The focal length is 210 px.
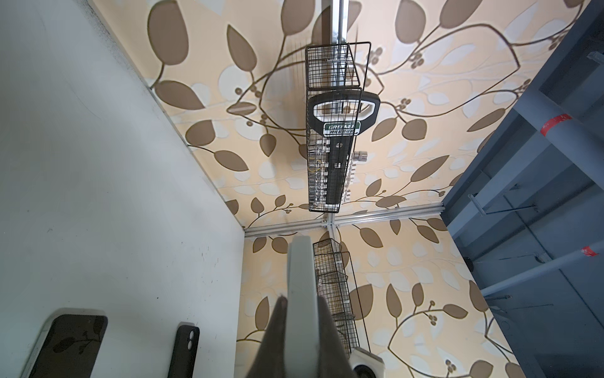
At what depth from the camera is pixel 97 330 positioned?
0.279 meters

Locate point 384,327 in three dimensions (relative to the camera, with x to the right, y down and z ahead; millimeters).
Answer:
(303, 473, 768)

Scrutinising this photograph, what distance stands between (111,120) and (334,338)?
0.460m

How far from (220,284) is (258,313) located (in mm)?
271

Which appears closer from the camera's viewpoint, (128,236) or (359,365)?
(359,365)

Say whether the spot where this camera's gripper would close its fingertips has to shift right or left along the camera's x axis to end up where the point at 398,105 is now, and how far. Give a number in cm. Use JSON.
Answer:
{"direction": "right", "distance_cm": 26.9}

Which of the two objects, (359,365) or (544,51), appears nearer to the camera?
(359,365)

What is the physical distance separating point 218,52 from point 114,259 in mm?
404

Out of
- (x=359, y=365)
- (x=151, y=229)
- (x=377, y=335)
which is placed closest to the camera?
(x=359, y=365)

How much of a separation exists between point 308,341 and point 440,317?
0.949 metres

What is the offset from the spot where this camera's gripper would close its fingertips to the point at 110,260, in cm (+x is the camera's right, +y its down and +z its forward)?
(-29.0, 5.0, 22.5)

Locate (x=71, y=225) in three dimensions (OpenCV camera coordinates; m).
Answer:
(-0.300, 0.043, 0.273)

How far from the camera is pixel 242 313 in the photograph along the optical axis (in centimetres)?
84.5

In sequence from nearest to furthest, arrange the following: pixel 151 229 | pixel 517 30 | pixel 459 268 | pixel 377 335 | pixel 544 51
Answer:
pixel 151 229 < pixel 517 30 < pixel 544 51 < pixel 377 335 < pixel 459 268

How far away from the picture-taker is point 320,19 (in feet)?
1.350

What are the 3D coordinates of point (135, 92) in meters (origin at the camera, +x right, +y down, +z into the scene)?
(-0.325, -0.177, 0.411)

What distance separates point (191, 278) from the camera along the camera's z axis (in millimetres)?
521

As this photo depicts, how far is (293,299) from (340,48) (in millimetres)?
473

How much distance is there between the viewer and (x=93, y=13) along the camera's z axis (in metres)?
0.343

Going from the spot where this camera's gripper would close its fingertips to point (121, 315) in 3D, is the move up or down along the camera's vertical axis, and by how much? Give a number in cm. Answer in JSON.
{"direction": "down", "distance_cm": 13.2}

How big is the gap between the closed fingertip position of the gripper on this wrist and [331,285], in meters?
0.784

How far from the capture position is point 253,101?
0.530 meters

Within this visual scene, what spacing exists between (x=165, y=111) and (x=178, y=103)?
40 mm

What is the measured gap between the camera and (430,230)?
37.93 inches

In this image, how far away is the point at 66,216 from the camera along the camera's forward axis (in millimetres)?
269

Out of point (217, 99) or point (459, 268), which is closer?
point (217, 99)

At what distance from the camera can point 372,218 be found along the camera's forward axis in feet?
3.295
